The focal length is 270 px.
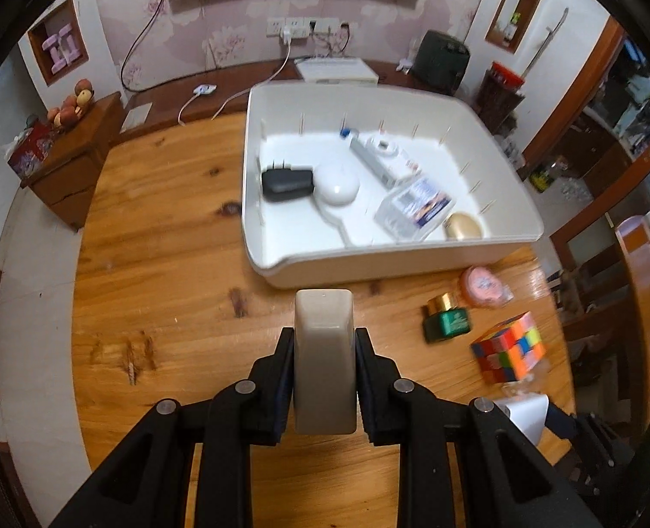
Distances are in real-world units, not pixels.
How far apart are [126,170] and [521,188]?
20.92 inches

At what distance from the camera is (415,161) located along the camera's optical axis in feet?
1.137

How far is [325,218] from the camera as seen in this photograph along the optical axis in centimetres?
28.7

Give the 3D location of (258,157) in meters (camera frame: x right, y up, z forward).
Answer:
(-0.077, 0.125, 0.287)

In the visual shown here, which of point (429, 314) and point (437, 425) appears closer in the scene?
point (437, 425)

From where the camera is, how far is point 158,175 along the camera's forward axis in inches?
11.58

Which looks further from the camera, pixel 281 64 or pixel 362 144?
pixel 281 64

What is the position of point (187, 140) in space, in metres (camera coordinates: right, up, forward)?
(-0.202, 0.183, 0.323)

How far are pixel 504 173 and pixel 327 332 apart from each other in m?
0.316

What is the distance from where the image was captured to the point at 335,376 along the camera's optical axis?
93 mm

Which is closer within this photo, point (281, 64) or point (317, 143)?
point (317, 143)

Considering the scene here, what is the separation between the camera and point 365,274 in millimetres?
235

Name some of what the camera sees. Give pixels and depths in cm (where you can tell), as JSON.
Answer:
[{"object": "beige rounded block", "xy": [324, 325], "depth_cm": 9.3}, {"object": "white box", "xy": [338, 71], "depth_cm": 88.6}, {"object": "clear case", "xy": [416, 206]}, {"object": "white bin", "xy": [365, 264], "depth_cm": 21.1}, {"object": "round wooden table", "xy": [172, 247], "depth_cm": 25.6}, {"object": "black adapter", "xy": [287, 184], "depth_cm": 27.4}]

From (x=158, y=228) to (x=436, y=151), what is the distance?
1.332 feet

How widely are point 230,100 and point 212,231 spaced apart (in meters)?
0.817

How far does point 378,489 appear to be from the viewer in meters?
0.180

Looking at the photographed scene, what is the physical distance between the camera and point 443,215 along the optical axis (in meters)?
0.276

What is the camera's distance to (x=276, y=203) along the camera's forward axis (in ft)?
0.946
